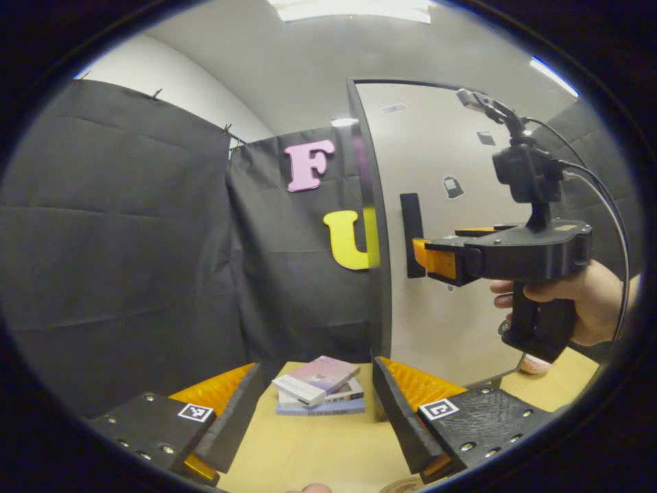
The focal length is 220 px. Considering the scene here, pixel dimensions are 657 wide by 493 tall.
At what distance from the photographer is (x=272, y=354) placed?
0.99 m

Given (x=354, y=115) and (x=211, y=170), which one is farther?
(x=211, y=170)

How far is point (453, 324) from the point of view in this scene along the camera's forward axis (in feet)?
1.12

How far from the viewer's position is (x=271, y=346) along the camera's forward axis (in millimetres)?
995

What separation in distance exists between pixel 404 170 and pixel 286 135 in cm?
111.8

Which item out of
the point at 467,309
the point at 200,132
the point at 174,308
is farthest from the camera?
the point at 200,132

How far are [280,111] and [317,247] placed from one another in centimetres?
278.6

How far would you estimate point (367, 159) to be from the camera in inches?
14.64

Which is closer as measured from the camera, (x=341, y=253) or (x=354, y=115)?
(x=354, y=115)

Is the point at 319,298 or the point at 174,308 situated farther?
the point at 319,298

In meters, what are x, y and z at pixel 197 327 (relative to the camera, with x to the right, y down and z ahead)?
(-0.544, 0.388, 0.739)

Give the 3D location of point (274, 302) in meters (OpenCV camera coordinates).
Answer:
(-0.258, 0.307, 1.005)

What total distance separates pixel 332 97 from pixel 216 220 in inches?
103.41

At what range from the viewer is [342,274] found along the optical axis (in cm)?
101.6

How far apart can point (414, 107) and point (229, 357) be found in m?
1.25

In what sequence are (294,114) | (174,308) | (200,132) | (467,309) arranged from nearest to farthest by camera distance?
(467,309) < (174,308) < (200,132) < (294,114)

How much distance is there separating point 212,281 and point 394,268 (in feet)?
2.74

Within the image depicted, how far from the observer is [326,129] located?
118.6 cm

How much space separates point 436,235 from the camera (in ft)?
1.14

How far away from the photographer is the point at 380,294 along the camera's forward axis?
37.9 cm

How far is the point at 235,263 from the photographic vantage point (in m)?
1.04

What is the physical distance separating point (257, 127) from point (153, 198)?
7.720 ft

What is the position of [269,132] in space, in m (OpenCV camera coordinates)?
(-0.833, -1.911, 2.730)
